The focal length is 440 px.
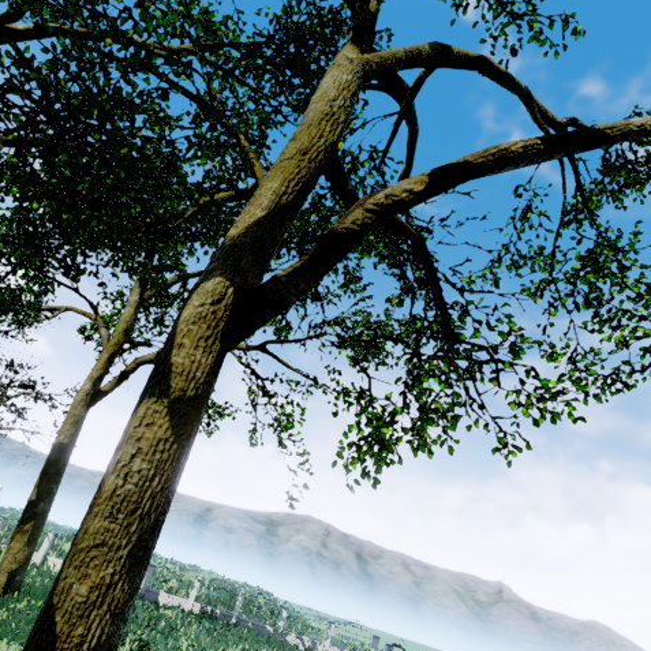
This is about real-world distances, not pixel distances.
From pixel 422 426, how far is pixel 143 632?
17.2m

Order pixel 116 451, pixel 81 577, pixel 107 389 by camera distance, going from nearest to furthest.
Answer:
1. pixel 81 577
2. pixel 116 451
3. pixel 107 389

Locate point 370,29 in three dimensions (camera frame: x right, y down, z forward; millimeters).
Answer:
(958, -6428, 10060)

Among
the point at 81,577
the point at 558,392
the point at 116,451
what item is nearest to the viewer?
the point at 81,577

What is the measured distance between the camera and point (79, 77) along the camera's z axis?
25.9 ft

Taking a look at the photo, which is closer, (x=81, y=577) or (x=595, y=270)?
(x=81, y=577)

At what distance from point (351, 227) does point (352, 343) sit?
20176 mm

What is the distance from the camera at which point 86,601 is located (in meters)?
3.88

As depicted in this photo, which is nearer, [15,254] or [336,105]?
[336,105]

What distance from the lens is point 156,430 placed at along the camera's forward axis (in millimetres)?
4554

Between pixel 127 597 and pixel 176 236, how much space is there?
1662 cm

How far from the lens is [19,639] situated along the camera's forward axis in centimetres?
1376

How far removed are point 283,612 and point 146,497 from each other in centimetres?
2824

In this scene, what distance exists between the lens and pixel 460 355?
1034cm

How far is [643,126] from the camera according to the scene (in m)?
5.93

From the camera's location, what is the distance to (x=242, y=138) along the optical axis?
9632mm

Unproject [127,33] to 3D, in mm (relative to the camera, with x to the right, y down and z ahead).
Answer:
(-3238, -4722, 7319)

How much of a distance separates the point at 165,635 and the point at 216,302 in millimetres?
20053

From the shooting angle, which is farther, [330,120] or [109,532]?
[330,120]

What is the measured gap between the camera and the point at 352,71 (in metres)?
7.37

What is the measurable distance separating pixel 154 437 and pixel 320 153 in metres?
4.39

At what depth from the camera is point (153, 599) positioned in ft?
84.0

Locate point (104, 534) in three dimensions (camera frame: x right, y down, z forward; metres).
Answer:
(-2.19, 2.08, 4.11)
